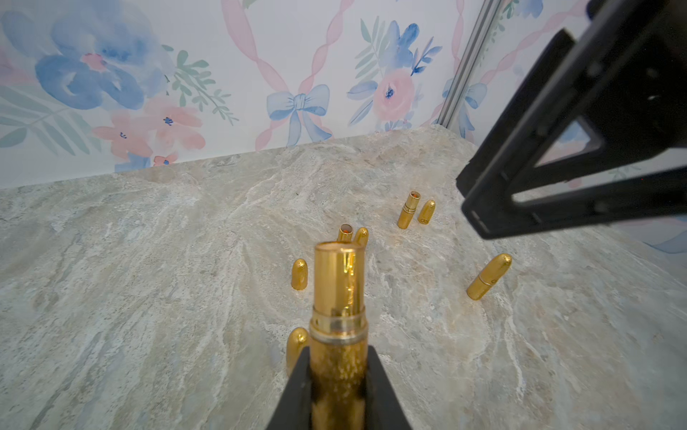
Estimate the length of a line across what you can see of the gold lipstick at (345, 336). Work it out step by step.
Actual size ≈ 1.7 cm
Edge pixels: (310, 336), (367, 336)
Size in pixels = 367 - 310 = 57 px
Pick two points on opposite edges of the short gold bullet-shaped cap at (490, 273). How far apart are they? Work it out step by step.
Actual size ≈ 7.3 cm
Edge pixels: (469, 296), (509, 254)
Size in pixels = √((509 - 469)² + (296 - 254)²) = 58 px
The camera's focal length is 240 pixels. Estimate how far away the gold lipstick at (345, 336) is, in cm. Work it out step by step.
Depth = focal length · actual size / size in pixels = 240 · 1.7 / 57 = 7.2 cm
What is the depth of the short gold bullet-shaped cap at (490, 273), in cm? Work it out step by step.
Depth = focal length · actual size / size in pixels = 240 · 7.3 / 58 = 30.2 cm
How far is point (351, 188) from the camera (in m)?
0.446
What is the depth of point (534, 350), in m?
0.276
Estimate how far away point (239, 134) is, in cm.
47.5
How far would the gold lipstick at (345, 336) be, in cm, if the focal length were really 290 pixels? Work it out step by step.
Depth = focal length · actual size / size in pixels = 290 · 1.7 / 57 = 8.6 cm
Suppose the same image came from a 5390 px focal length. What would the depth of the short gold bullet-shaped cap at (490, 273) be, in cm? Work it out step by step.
Depth = focal length · actual size / size in pixels = 5390 · 7.3 / 58 = 678.4 cm
